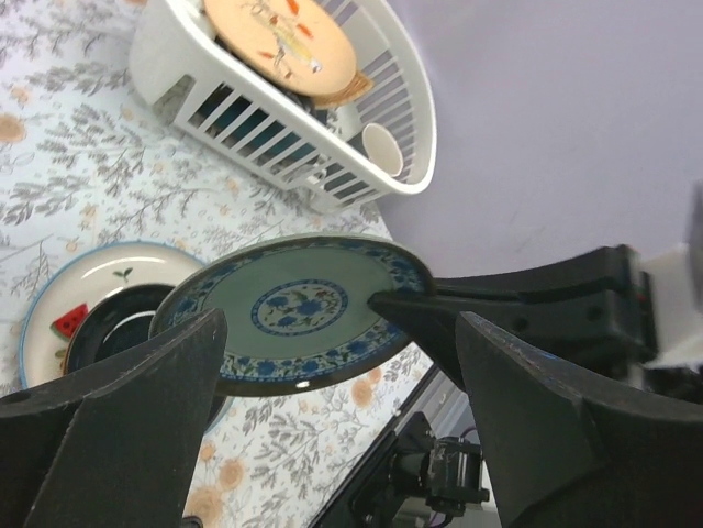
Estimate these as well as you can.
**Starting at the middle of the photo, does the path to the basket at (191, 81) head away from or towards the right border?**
away from

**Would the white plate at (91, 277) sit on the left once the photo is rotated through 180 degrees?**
no

